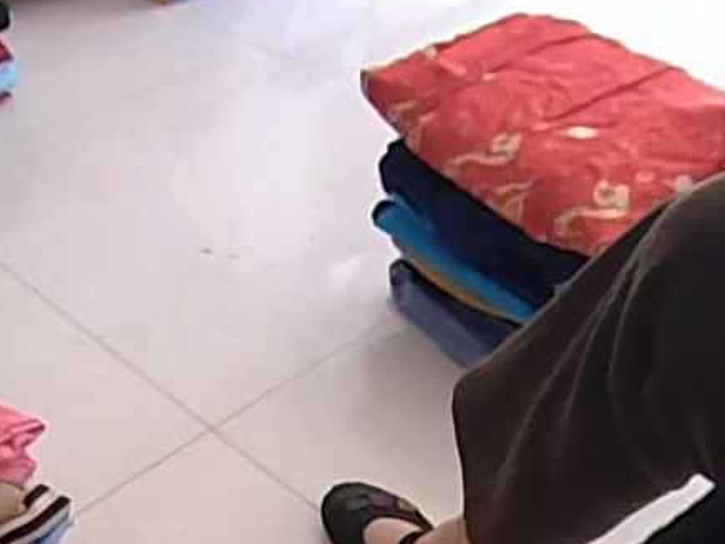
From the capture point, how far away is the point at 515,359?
67.2cm

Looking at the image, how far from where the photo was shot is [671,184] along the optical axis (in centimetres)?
92.8

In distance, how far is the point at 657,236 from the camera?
0.528m

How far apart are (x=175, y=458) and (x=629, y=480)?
493mm

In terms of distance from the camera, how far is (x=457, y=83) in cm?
106.8

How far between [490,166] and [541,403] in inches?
16.30

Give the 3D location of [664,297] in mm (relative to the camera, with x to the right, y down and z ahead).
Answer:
(157, 15, 517)

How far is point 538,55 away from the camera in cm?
108.2

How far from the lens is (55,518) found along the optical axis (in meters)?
0.704

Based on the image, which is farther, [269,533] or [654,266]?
[269,533]

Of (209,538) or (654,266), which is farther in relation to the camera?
(209,538)

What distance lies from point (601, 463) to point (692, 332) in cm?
13.7

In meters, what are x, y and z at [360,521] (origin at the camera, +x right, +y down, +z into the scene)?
(-0.002, 0.223, 0.832)

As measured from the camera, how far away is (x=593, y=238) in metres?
0.913

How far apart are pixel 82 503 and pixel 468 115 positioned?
55.8cm

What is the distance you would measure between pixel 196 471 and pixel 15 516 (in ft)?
0.926

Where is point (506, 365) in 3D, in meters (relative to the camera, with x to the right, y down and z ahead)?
(0.100, 0.067, 0.676)

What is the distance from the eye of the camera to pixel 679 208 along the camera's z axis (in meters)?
0.524

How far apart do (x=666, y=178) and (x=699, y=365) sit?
44.3 cm

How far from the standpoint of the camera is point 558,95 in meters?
1.030
